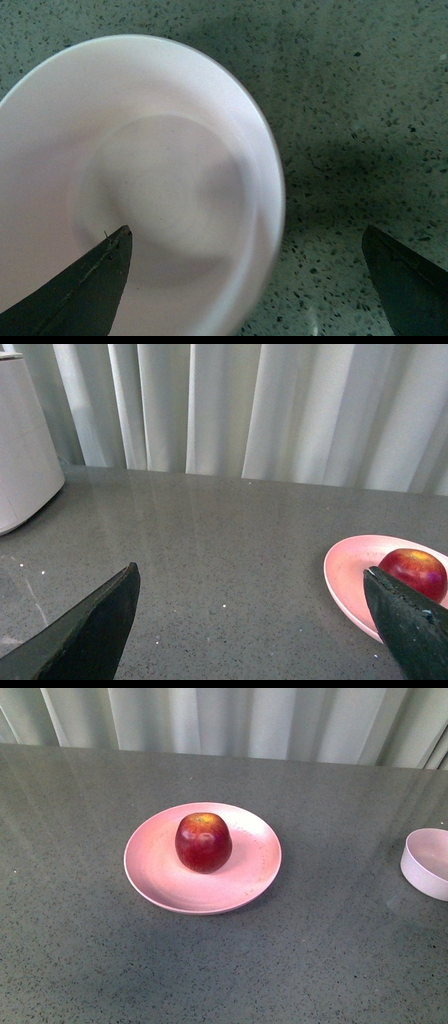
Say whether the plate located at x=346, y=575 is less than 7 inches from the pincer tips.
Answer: nope
